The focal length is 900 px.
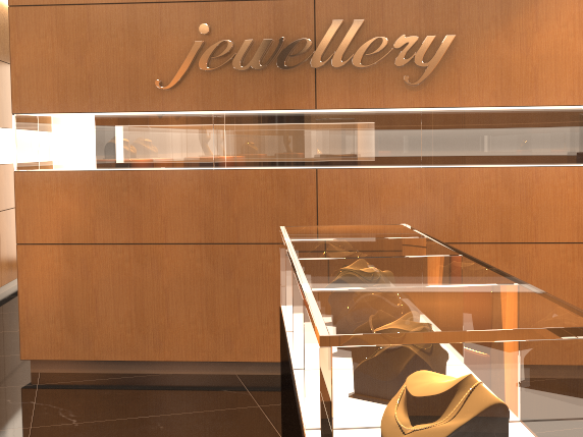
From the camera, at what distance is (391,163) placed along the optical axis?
6.11 m

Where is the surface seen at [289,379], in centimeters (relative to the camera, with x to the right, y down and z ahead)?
(0, 55, 313)

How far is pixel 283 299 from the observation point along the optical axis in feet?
12.7

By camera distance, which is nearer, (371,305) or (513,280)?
(371,305)

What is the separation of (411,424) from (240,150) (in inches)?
180

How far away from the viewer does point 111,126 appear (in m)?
6.36

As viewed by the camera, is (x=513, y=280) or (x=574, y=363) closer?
(x=574, y=363)

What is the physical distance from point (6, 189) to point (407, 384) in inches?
367

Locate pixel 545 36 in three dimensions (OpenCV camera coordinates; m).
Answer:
(1.69, -1.21, 5.89)

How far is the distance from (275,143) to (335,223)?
69cm

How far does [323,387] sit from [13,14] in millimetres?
5328

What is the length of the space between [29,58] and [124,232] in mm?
1384

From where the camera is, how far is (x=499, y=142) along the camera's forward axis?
5.99 m

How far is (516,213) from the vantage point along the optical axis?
6.01 metres

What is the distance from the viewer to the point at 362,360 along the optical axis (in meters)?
1.77

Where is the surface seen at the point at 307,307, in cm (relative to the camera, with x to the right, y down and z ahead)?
(4, 21, 215)

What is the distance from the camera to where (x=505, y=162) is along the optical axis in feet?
19.7

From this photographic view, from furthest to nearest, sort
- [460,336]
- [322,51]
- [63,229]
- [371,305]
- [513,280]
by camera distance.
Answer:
[63,229] → [322,51] → [513,280] → [371,305] → [460,336]

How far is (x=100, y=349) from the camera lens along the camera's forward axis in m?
6.50

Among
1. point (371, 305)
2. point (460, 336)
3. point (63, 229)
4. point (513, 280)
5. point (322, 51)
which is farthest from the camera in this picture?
point (63, 229)

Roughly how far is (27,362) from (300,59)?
3.09 meters

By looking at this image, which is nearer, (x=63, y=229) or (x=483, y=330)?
(x=483, y=330)

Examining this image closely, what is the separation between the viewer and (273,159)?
622 cm
